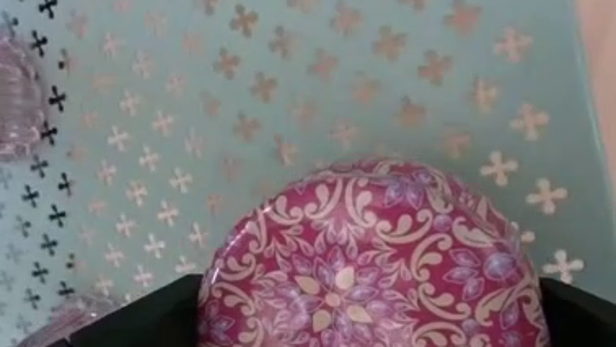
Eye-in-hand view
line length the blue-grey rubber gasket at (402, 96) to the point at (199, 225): Not in this picture.
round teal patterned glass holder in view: 0.
pink patterned holder in view: 1.
